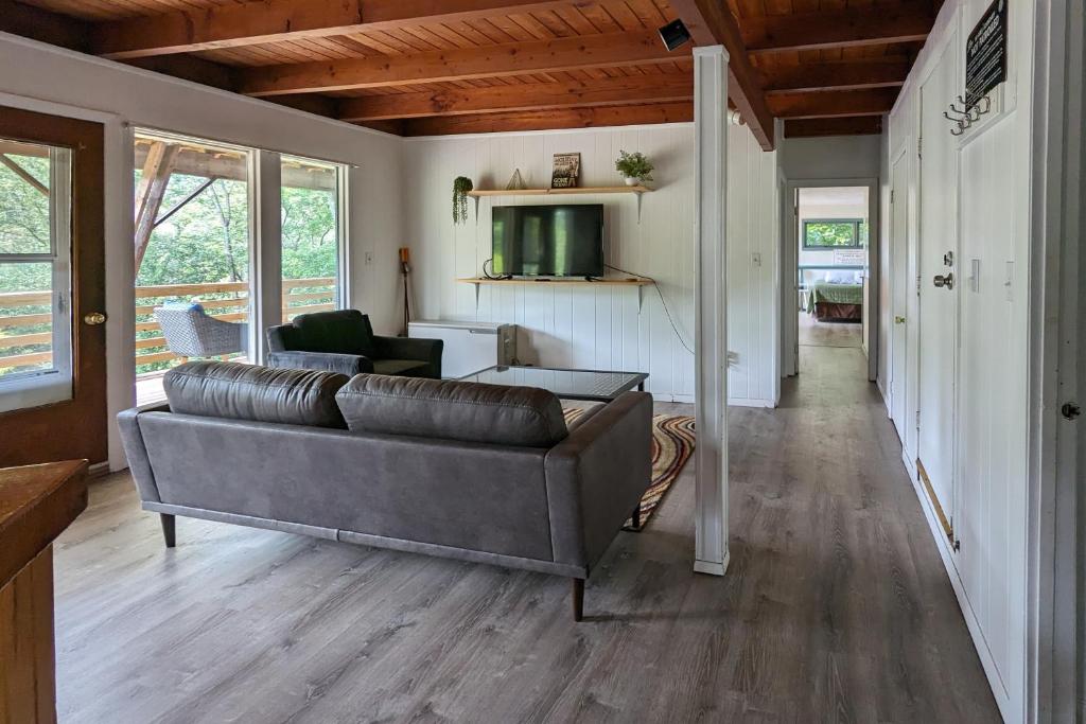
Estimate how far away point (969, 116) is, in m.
2.64
